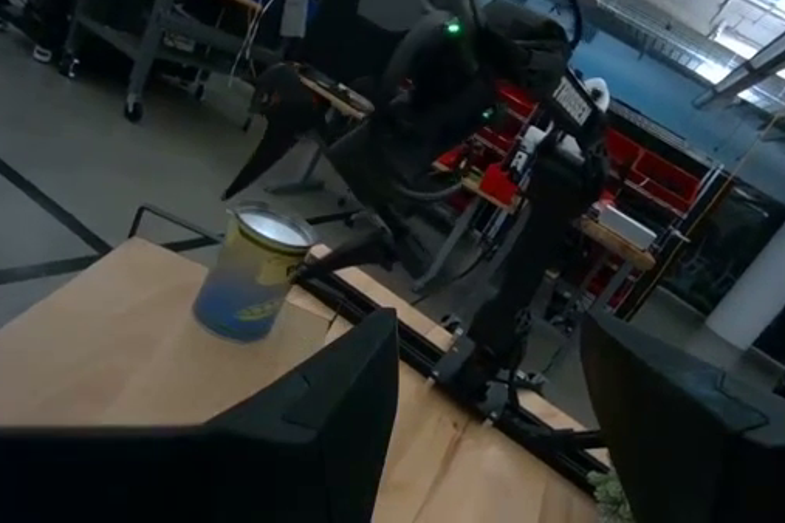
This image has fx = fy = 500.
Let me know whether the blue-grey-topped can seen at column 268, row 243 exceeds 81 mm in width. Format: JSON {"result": false}
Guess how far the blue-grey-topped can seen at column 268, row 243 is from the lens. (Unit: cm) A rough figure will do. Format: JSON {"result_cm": 39}
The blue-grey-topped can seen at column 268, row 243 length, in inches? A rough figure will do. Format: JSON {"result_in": 4}
